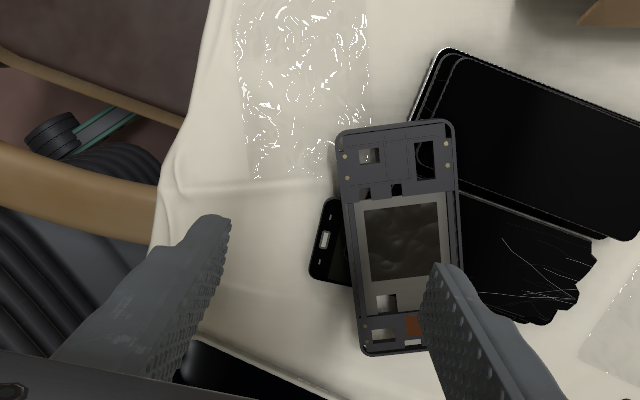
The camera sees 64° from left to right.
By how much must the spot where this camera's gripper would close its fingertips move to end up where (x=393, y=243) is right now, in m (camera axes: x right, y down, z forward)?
(0.047, 0.004, 0.156)

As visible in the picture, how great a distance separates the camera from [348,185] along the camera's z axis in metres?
0.327

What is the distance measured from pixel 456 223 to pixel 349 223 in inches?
2.76

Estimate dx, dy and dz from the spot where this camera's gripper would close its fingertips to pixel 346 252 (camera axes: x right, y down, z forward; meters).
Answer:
(0.016, 0.012, 0.176)

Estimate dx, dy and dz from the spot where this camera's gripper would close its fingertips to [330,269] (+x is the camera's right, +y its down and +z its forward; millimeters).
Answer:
(5, 25, 184)

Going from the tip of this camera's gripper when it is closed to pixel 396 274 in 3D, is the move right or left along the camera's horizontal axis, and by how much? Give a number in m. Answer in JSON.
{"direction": "right", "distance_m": 0.050}

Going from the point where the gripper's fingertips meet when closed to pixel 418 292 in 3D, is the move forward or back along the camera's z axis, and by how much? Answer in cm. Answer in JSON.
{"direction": "forward", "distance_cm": 16.5}

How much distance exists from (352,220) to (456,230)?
0.070 meters

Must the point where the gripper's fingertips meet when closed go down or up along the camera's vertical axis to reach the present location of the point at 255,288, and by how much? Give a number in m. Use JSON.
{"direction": "down", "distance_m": 0.041}

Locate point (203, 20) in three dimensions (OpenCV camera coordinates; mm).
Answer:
(-141, -217, 616)

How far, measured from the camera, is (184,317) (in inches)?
4.76

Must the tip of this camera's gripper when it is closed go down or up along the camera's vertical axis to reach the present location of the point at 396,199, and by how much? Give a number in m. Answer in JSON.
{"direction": "up", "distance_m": 0.026}

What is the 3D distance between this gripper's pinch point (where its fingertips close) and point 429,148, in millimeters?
167

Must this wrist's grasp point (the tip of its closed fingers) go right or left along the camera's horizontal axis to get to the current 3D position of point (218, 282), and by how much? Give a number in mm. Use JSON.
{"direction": "left", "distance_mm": 38}

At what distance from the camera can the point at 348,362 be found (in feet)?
1.310

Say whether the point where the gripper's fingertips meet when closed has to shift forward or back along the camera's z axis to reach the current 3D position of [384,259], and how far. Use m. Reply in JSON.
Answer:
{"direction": "forward", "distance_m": 0.159}

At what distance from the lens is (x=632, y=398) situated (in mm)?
404

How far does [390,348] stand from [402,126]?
15.6cm

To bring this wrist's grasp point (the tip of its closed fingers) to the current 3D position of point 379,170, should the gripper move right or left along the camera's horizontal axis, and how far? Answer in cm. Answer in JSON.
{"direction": "right", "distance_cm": 3.6}

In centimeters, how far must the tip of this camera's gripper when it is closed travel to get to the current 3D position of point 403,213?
16.0
